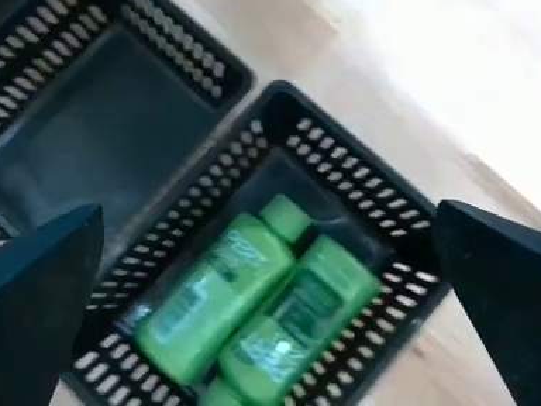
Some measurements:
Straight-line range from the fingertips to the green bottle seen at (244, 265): 10.8 centimeters.
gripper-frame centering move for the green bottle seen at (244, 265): Left 0.7 centimeters, down 6.8 centimeters.
